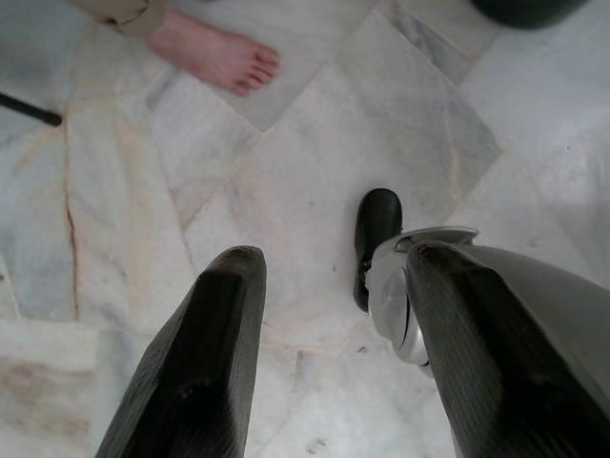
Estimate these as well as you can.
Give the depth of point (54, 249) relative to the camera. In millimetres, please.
That's 708 mm.
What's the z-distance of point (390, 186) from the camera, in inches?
Roughly 26.1 in.
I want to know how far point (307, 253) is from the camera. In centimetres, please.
It's roughly 66.7 cm from the lens.
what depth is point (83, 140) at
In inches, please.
Somewhere near 28.0 in.
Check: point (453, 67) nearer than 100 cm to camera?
Yes
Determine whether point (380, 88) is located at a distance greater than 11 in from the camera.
Yes
